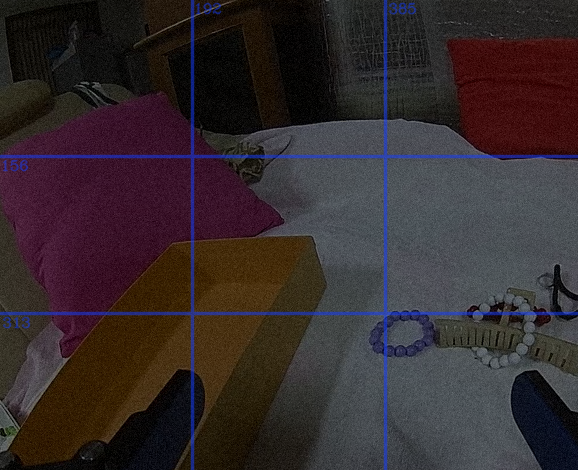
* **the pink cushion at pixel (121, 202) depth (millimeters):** 461
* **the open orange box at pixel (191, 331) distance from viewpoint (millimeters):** 377
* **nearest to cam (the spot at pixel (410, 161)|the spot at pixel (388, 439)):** spot at pixel (388, 439)
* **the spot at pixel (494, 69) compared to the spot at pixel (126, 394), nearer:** spot at pixel (126, 394)
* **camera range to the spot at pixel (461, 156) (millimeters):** 568
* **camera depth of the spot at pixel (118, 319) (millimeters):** 362
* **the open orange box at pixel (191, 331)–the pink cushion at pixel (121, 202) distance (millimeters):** 212
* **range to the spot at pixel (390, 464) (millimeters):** 193
